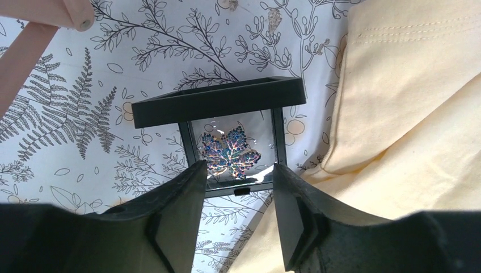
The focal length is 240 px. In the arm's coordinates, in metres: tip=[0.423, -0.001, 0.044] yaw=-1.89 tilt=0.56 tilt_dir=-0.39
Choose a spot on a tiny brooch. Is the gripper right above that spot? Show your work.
Tiny brooch: pixel (226, 153)
Going straight down, the gripper lands at: (237, 153)
Error right in the picture ≈ -0.009 m
Error up in the picture ≈ 0.000 m
Picture right, in the arm's axes = (cos(yaw), sin(yaw)) = (cos(-1.89), sin(-1.89)) = (-0.314, -0.949)
Picture up, in the arm's axes = (-sin(yaw), cos(yaw)) = (0.949, -0.314)
Move = error right · picture right + error up · picture up = -0.009 · (-0.314, -0.949) + 0.000 · (0.949, -0.314) = (0.003, 0.009) m
Goal = tip + move = (0.423, -0.001) + (0.003, 0.009) = (0.426, 0.008) m
Length of the move = √(0.003² + 0.009²) = 0.009 m
Lined up (within 0.02 m)? 0.009 < 0.02, so yes
